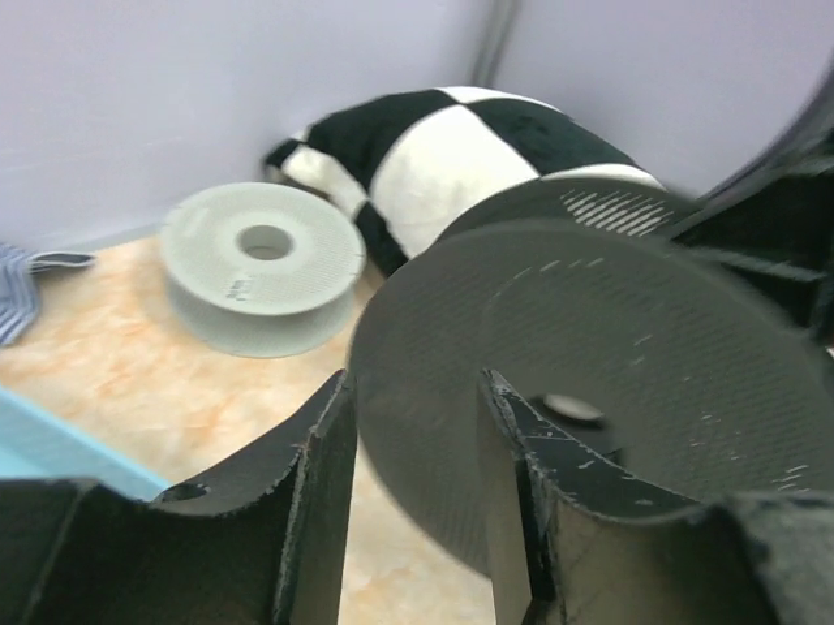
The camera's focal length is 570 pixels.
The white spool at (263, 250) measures 7.2 inches across.
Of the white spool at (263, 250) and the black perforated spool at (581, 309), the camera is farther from the white spool.
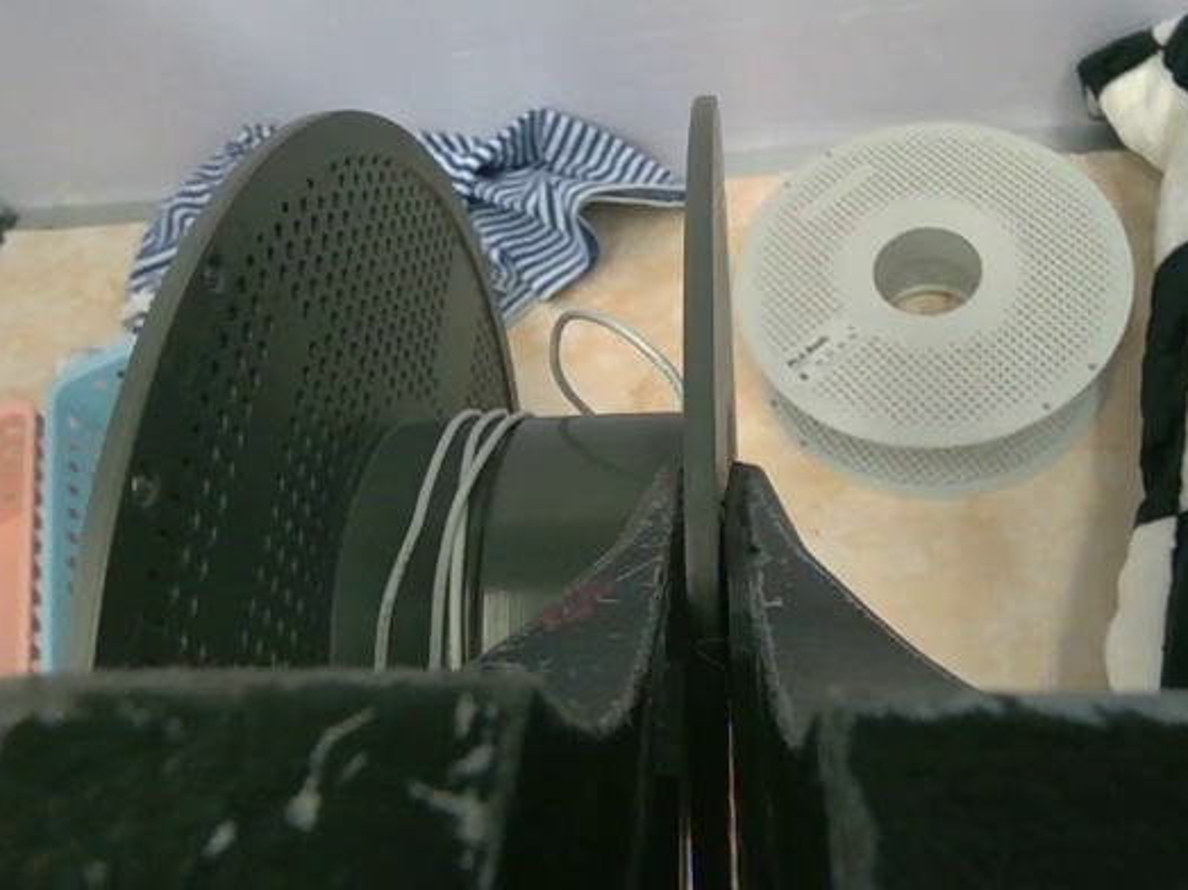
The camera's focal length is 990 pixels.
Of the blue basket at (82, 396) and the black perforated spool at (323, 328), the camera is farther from the blue basket.
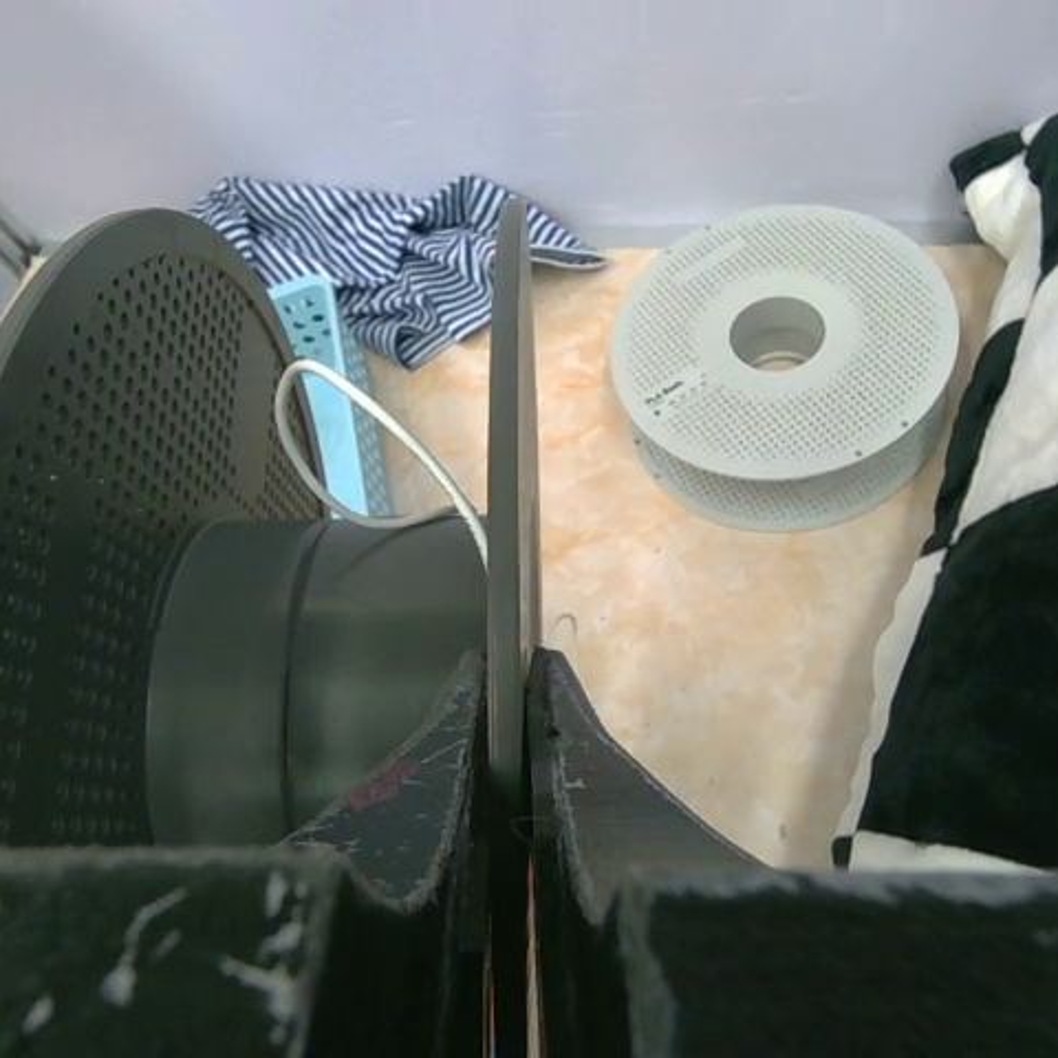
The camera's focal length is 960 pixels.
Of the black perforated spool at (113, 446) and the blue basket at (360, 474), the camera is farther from the blue basket.
